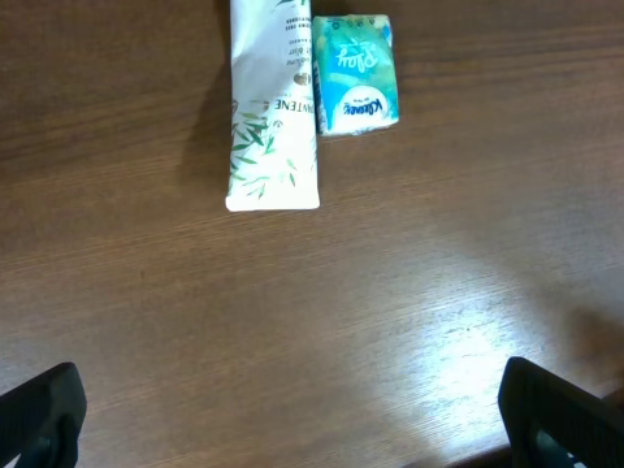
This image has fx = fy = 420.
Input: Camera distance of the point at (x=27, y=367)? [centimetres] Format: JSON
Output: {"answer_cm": 27.5}
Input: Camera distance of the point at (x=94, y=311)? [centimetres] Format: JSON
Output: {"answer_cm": 28.2}
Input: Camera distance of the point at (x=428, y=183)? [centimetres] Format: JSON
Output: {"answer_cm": 33.7}
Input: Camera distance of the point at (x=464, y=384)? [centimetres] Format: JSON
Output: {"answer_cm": 36.6}
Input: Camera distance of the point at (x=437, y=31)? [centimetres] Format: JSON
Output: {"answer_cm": 32.6}
